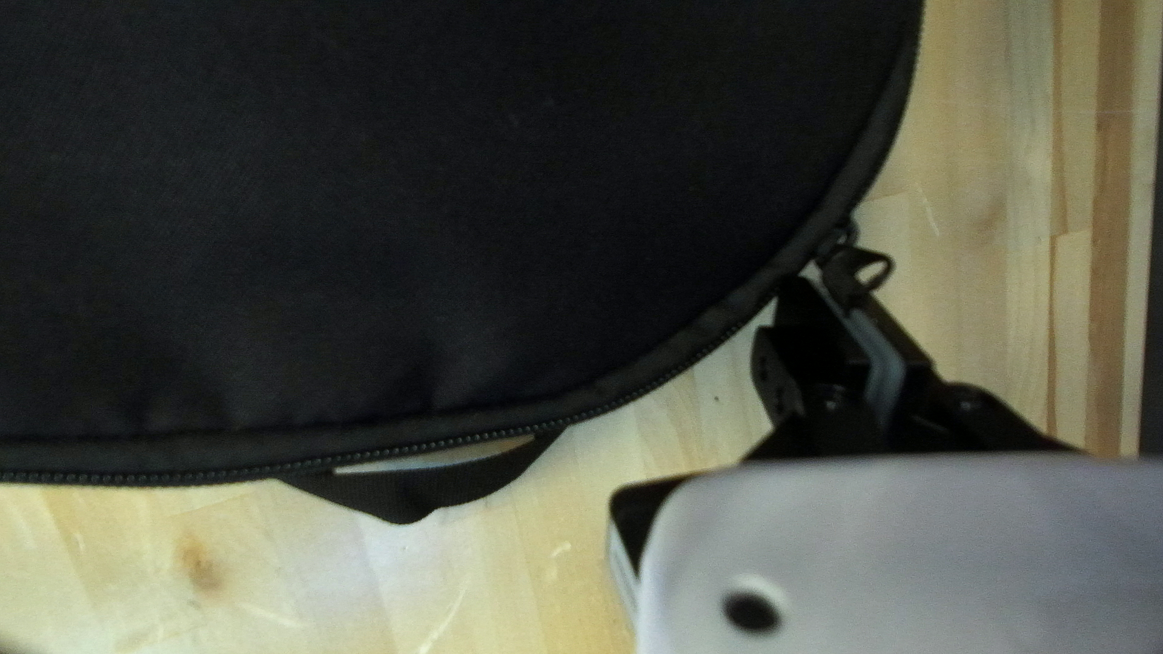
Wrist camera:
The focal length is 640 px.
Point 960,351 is 0.0 in above the table.
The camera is 8.8 in above the table.
